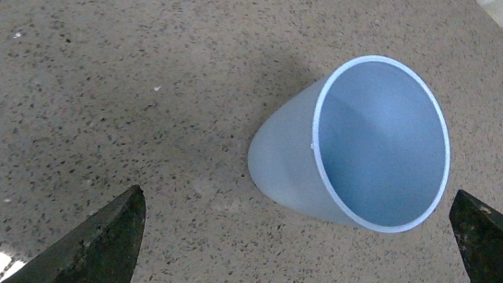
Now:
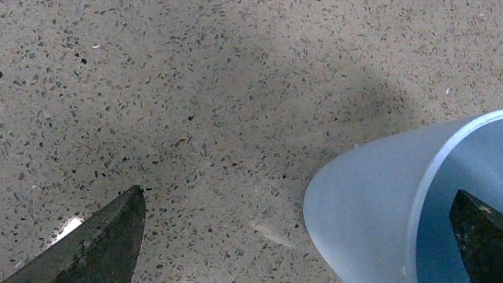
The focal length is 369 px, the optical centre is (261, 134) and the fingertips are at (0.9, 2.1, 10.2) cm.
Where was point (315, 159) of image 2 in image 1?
[255, 124]
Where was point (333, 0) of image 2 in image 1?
[266, 4]
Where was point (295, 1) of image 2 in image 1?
[237, 3]
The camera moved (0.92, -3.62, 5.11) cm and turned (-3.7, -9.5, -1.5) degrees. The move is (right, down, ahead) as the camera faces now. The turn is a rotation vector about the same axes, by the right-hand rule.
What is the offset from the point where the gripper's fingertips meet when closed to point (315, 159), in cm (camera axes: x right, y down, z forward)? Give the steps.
Match in image 1: (255, 124)
Lens distortion: small
Corrected for the turn = (255, 124) rotated by (3.7, 9.5, 1.5) degrees = (317, 100)
Disparity in y = 100 - 159 = -59 px
Pixels from centre = 100 - 134 = -34 px
Depth = (focal length * move down - pixels from centre * move ahead) / disparity = (369 * (-3.62) - (-34) * 5.11) / (-59) = (-1335.78 - (-173.74)) / (-59) = -1162.04 / (-59) = 19.7 cm
Right of the camera = (x - centre x) * depth / focal length = (315 - 261) * 19.7 / 369 = 2.9 cm
Down from the camera = (y - centre y) * depth / focal length = (159 - 134) * 19.7 / 369 = 1.3 cm
From the fingertips = (right, down, depth) - fingertips = (2.9, 1.3, 19.7) - (0.9, 2.1, 10.2) = (2.0, -0.8, 9.5) cm
Between the fingers? no
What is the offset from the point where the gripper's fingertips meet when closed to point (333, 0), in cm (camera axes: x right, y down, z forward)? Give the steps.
Match in image 1: (266, 4)
Lens distortion: small
Corrected for the turn = (266, 4) rotated by (3.7, 9.5, 1.5) degrees = (333, -25)
Disparity in y = -25 - 0 = -25 px
Pixels from centre = -25 - 134 = -159 px
Depth = (focal length * move down - pixels from centre * move ahead) / disparity = (369 * (-3.62) - (-159) * 5.11) / (-25) = (-1335.78 - (-812.49)) / (-25) = -523.29 / (-25) = 20.9 cm
Right of the camera = (x - centre x) * depth / focal length = (333 - 261) * 20.9 / 369 = 4.1 cm
Down from the camera = (y - centre y) * depth / focal length = (0 - 134) * 20.9 / 369 = -7.6 cm
From the fingertips = (right, down, depth) - fingertips = (4.1, -7.6, 20.9) - (0.9, 2.1, 10.2) = (3.2, -9.7, 10.7) cm
Between the fingers? no
